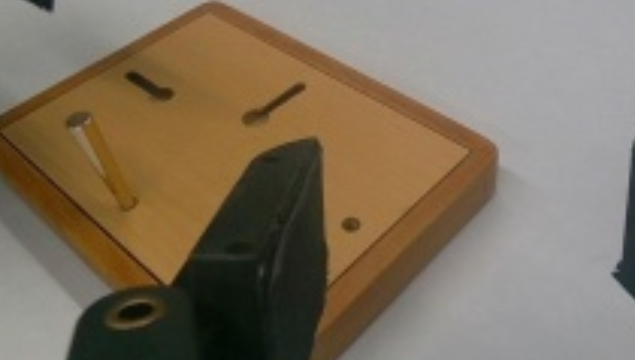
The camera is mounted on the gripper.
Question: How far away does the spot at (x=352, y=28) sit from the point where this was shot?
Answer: 328 mm.

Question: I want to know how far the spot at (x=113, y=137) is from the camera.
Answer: 267 mm.

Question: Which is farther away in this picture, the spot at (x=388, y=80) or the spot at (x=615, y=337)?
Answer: The spot at (x=388, y=80).

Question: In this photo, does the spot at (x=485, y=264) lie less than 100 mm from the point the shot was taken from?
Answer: No.

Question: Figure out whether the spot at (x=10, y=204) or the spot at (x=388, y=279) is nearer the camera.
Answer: The spot at (x=388, y=279).

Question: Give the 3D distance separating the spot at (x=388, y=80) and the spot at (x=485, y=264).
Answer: 108 mm.

